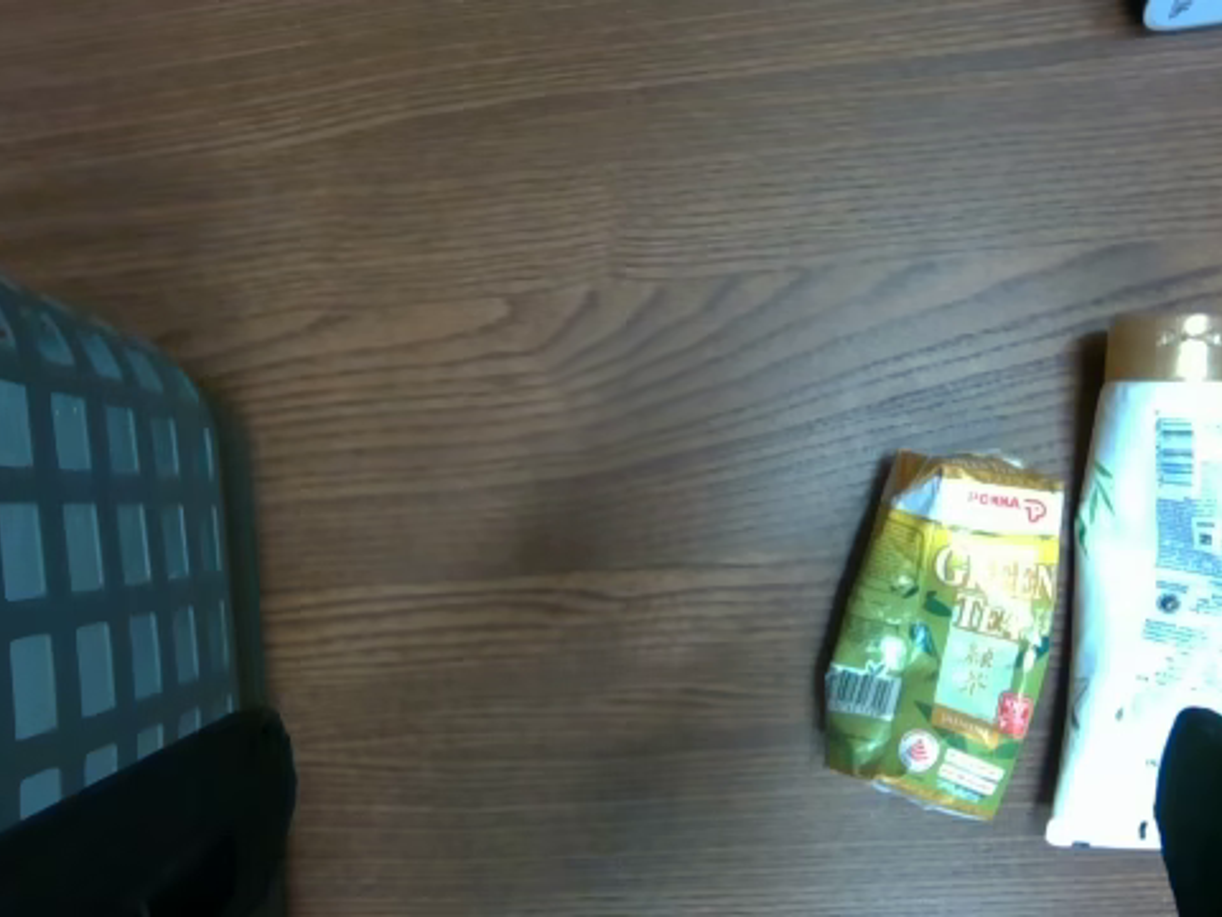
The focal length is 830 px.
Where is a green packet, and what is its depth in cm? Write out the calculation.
Position in the image: (938, 671)
Endpoints: (899, 793), (1000, 458)
Apparent span = √((1000 − 899)² + (793 − 458)²) = 350 px
True span ≈ 12.8 cm
Distance from the camera = focal length × true span ÷ apparent span = 830 × 12.8 ÷ 350 = 30.4 cm
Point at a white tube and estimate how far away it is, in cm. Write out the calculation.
Position in the image: (1162, 523)
Endpoints: (1134, 846), (1185, 317)
Apparent span = √((1185 − 1134)² + (846 − 317)²) = 531 px
True span ≈ 20.5 cm
Distance from the camera = focal length × true span ÷ apparent span = 830 × 20.5 ÷ 531 = 32.0 cm
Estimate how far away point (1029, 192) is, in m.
0.36
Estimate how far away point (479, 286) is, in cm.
36.7
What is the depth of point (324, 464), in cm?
36.7
